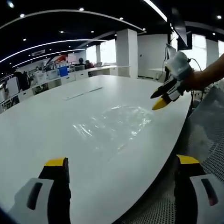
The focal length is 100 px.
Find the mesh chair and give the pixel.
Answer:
(223, 140)

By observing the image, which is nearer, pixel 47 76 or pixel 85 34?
pixel 47 76

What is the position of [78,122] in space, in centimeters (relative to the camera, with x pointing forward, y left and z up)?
(33.9, 12.0, -3.9)

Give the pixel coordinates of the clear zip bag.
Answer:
(113, 125)

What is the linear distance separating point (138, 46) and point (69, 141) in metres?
5.501

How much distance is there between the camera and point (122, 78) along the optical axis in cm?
102.9

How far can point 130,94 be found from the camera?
0.561 metres

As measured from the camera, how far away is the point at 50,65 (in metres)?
4.566

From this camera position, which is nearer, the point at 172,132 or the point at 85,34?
the point at 172,132

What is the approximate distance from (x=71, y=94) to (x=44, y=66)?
623.6cm

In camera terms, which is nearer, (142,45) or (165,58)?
(165,58)

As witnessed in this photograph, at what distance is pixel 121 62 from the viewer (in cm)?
420.9

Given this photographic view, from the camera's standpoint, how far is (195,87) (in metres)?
0.216

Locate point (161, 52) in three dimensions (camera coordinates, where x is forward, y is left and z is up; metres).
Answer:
(3.561, -2.203, 2.777)

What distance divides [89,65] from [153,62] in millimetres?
2992

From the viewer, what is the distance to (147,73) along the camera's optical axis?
4494 millimetres

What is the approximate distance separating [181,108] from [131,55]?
168.82 inches

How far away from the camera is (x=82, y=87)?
798 mm

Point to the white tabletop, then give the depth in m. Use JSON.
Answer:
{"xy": [38, 130], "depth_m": 0.306}

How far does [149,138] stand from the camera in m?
0.246
